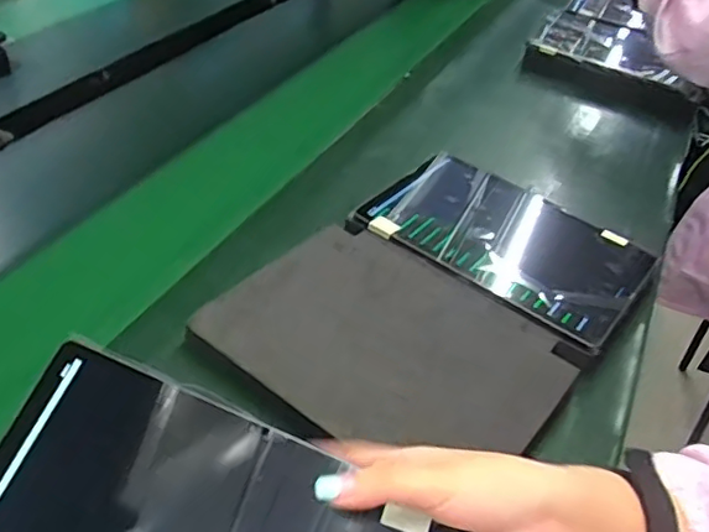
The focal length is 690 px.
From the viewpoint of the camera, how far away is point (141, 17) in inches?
60.17

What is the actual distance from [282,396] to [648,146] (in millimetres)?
699

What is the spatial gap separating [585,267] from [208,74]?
3.806 feet

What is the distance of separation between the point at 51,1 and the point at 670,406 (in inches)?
70.13

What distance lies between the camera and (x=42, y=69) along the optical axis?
5.330 ft

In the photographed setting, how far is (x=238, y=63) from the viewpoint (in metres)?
1.590

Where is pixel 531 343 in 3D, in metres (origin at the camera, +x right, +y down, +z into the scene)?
(0.151, 0.066, 0.587)

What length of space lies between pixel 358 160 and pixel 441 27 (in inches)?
27.52

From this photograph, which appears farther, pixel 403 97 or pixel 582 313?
pixel 403 97

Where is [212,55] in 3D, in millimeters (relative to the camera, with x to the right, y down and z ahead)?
(-319, -473, 1550)

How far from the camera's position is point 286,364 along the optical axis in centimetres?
52.9

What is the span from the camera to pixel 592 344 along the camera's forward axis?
58.0cm

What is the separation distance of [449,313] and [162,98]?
117.2cm

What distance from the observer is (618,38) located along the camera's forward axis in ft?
3.937

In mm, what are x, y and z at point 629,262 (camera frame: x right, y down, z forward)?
(275, -3, 688)

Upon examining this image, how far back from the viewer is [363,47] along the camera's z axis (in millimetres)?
1369

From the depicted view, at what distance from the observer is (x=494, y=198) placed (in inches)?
28.53

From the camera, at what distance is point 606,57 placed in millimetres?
1141

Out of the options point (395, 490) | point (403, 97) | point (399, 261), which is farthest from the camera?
point (403, 97)

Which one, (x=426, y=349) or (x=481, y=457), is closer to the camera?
(x=481, y=457)

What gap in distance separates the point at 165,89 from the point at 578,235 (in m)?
1.137

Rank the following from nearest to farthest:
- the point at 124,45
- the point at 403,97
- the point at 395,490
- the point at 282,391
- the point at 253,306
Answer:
the point at 395,490, the point at 282,391, the point at 253,306, the point at 403,97, the point at 124,45
